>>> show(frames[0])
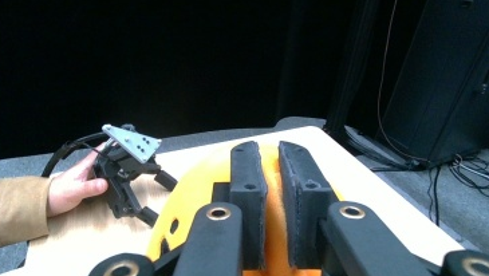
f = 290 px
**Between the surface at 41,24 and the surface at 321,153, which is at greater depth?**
The surface at 41,24

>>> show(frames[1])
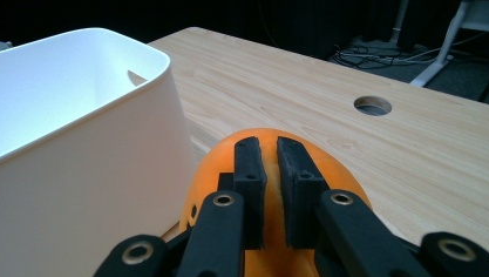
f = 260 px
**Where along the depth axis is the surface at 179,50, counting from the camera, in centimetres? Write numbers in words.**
Fifty-eight centimetres

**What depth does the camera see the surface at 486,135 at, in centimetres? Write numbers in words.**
Thirty centimetres

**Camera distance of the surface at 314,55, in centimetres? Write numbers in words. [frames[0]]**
One hundred sixty-three centimetres

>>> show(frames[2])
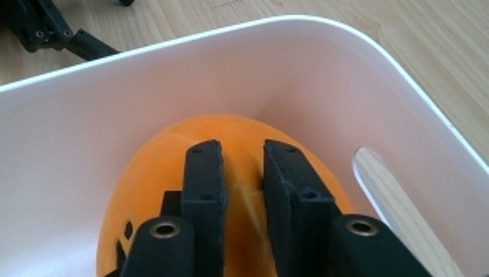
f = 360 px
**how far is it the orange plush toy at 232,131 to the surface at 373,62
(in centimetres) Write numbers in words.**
Six centimetres

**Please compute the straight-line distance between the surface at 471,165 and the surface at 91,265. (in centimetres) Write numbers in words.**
Twenty-one centimetres

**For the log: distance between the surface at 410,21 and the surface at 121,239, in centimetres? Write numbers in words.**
Thirty-five centimetres

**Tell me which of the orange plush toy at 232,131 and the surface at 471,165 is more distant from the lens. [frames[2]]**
The orange plush toy at 232,131

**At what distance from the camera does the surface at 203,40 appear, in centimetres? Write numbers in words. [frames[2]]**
Thirteen centimetres

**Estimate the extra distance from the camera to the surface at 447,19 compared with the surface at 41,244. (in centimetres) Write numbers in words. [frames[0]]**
Eighty-seven centimetres

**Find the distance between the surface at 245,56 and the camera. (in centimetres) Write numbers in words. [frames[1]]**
Fifty-two centimetres

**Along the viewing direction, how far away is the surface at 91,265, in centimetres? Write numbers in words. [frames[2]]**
Twenty-two centimetres

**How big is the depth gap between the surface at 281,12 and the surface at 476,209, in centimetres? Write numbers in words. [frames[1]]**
One hundred thirty-three centimetres

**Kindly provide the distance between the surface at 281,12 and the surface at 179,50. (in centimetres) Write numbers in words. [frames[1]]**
One hundred twenty centimetres

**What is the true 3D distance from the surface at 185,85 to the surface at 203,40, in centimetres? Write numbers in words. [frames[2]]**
Two centimetres

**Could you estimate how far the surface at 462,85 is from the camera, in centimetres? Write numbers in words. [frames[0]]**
One hundred twenty-nine centimetres

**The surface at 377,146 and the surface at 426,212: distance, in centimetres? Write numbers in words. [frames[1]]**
Nine centimetres

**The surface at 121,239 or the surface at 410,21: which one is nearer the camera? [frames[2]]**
The surface at 121,239

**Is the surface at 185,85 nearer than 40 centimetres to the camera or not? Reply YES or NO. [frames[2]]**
YES

